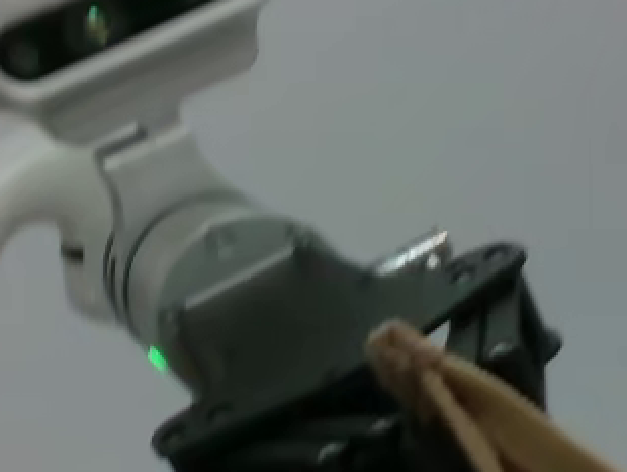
Prompt: depth from camera for the spot at column 391, row 65
I need it in centimetres. Number only.
Response: 84.8

Prompt: Now find how far the spot at column 597, row 191 is from the spot at column 391, row 65. I need it in centimetres. Number only.
Response: 17.7

Prompt: i need the depth for the spot at column 557, row 15
I need it in centimetres. Number only.
Response: 86.4

Prompt: In this picture, how far from the camera is the spot at column 94, row 420 in centimetres? Number only.
Response: 82.9

Prompt: Give the depth of the spot at column 150, row 189 relative to the camera. I need it in centimetres. Number only.
Response: 40.3

Prompt: whats closer to the camera the spot at column 150, row 163 or the spot at column 597, row 191
Response: spot at column 150, row 163

